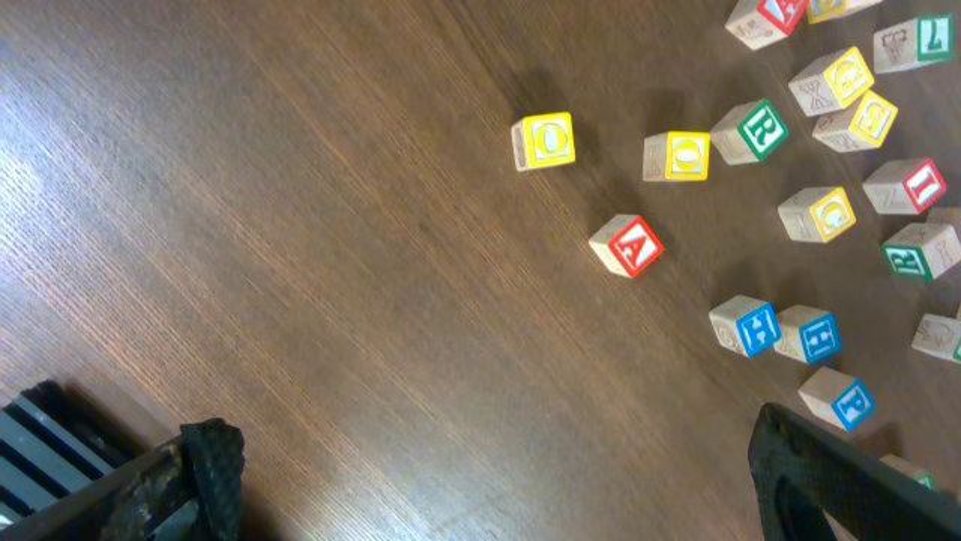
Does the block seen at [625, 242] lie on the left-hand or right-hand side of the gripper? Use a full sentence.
In this image, the block seen at [625, 242] sits on the gripper's right.
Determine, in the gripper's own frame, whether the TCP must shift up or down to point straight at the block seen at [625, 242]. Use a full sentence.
To aim directly at the block seen at [625, 242], the end effector must shift, in its own frame, down.
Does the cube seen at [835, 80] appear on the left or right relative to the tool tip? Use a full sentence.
To line up with the cube seen at [835, 80], the gripper must shift right.
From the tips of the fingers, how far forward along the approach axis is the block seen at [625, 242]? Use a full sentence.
The remaining forward travel before the fingers are even with the block seen at [625, 242] is 21.9 cm.
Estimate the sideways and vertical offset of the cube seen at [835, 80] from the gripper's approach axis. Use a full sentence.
The in-plane displacement from the gripper axis to the cube seen at [835, 80] amounts to 24.0 cm right and 4.5 cm up.
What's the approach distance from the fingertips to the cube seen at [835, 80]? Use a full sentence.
Counting only the direction the gripper points, the cube seen at [835, 80] is ahead of the jaw tips by 28.0 cm.
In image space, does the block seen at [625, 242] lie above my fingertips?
Yes.
